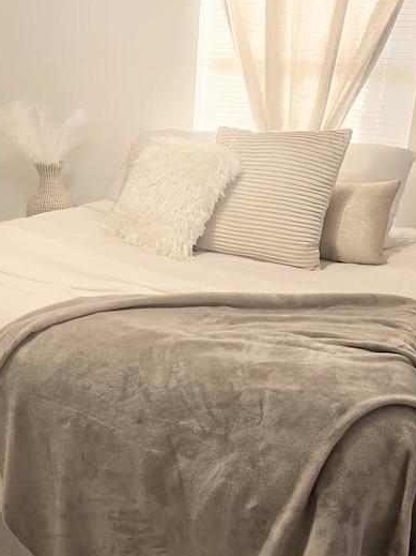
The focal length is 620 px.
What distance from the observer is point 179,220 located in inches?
82.4

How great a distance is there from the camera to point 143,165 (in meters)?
2.29

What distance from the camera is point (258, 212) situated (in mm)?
2090

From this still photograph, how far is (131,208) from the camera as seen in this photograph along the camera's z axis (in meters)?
2.21

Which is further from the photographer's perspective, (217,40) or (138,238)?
(217,40)

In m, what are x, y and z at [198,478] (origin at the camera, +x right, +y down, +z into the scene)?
(-0.02, 0.38, 1.20)

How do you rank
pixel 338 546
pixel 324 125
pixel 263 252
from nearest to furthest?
pixel 338 546 < pixel 263 252 < pixel 324 125

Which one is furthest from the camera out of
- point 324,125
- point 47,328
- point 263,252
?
point 324,125

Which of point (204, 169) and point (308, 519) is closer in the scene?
point (308, 519)

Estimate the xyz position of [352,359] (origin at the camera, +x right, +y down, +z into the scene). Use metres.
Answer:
(0.29, 0.16, 1.29)

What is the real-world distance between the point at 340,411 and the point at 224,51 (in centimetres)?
200

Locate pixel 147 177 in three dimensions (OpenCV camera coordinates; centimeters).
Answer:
(-22, -37, 224)

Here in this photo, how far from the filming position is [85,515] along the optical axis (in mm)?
1349

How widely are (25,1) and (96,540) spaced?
270cm

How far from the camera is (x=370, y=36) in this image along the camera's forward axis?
2.31 meters

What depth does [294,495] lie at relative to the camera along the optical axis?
111 centimetres

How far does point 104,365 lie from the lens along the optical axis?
1310 mm

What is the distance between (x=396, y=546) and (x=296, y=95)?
5.92ft

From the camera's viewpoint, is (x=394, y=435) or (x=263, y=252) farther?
(x=263, y=252)

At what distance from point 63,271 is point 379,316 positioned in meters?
0.88

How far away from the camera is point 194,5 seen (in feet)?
8.76

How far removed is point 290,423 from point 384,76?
1721 mm

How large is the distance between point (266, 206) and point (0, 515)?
48.7 inches
